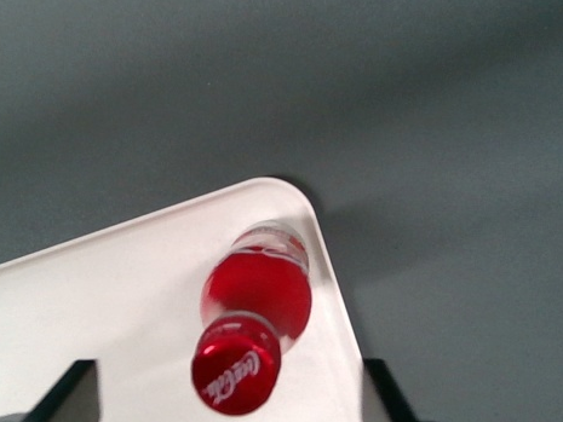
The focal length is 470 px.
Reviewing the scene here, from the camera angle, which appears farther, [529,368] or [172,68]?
[529,368]

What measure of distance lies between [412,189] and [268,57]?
0.129 m

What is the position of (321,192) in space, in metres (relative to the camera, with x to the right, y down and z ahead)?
(0.026, -0.012, 0.316)

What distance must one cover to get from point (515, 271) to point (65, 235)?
0.310m

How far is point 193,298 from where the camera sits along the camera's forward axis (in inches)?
12.69

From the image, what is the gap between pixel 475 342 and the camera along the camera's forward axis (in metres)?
0.328

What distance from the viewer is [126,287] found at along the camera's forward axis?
12.68 inches

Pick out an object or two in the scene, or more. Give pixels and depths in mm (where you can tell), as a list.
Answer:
- tray (42, 318): 325 mm
- coke bottle (256, 308)

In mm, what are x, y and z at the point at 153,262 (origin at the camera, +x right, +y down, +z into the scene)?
(-89, 36, 320)

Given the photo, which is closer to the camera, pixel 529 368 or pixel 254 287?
pixel 254 287

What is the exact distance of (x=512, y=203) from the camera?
31.7cm

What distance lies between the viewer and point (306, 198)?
1.015ft

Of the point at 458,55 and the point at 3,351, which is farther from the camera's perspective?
the point at 3,351

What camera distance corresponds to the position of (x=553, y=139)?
0.313 meters

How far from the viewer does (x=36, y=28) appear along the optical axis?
305mm

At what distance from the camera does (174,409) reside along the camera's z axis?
33.2 centimetres

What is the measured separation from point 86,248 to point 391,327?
0.219m

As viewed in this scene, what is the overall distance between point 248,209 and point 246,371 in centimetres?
18.0
